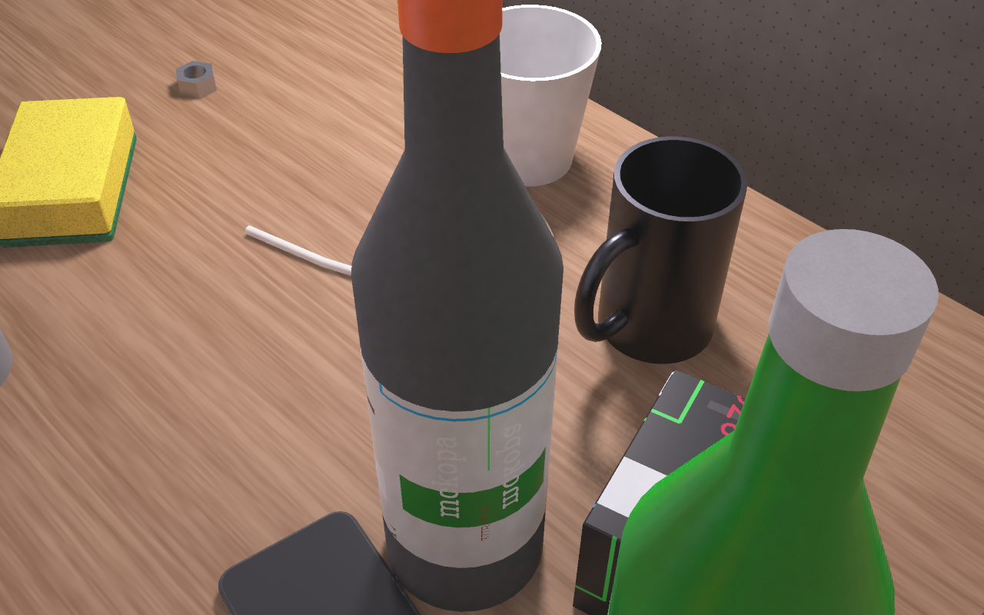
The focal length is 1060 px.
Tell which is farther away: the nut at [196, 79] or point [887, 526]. Of the nut at [196, 79] and point [887, 526], the one sitting further away is the nut at [196, 79].
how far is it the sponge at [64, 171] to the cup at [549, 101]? Measured in 3D, the distance from the sponge at [64, 171] to the cup at [549, 101] is 30.0 centimetres.
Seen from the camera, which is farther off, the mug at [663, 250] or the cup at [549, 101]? In this photo, of the mug at [663, 250] and the cup at [549, 101], the more distant one is the cup.
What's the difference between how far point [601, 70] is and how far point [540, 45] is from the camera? Point [601, 70] is farther from the camera than point [540, 45] by 16.3 centimetres.
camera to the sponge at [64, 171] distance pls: The camera depth at the sponge at [64, 171] is 65.0 centimetres.
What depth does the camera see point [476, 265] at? The depth of point [476, 265] is 34.3 centimetres.
